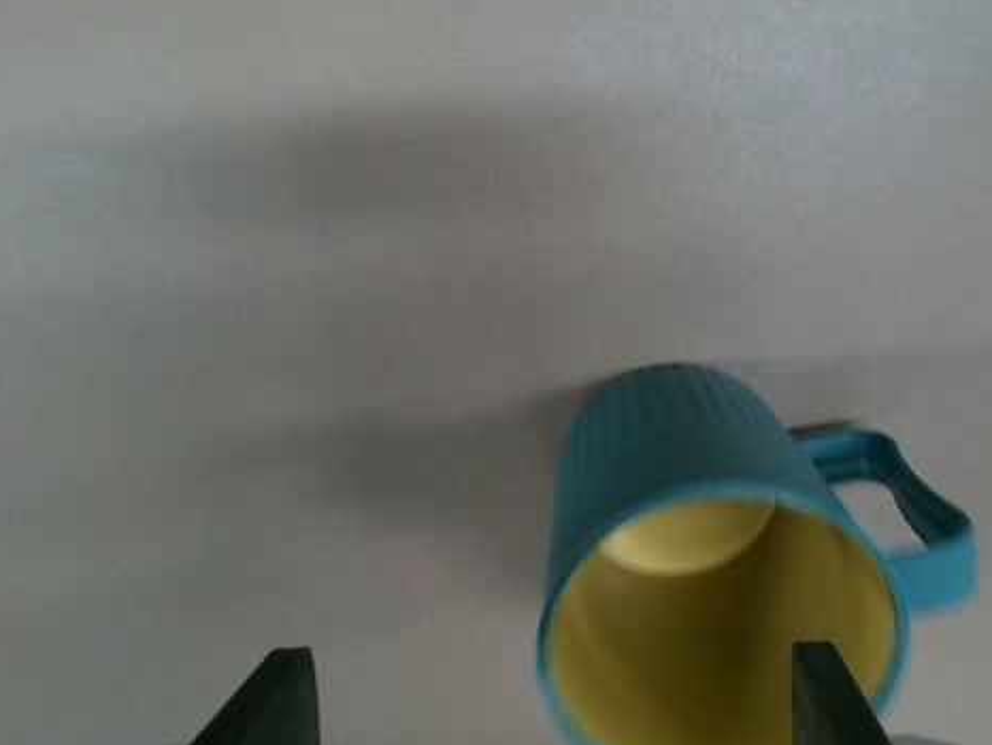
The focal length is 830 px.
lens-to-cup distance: 27 cm
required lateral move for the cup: right
